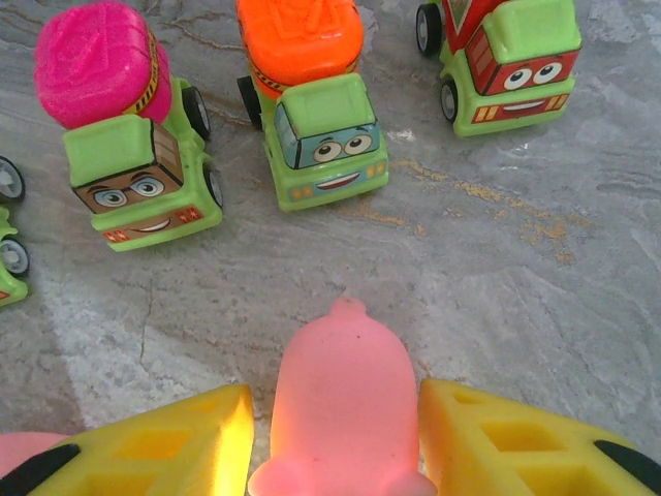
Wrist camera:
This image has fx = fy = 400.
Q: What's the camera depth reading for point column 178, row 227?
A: approximately 9.9 cm
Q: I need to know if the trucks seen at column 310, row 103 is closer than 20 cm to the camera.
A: yes
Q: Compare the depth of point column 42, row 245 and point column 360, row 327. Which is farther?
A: point column 42, row 245
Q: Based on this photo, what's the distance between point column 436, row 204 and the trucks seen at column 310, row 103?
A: approximately 4.5 cm
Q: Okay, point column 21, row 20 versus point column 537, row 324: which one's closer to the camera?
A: point column 537, row 324
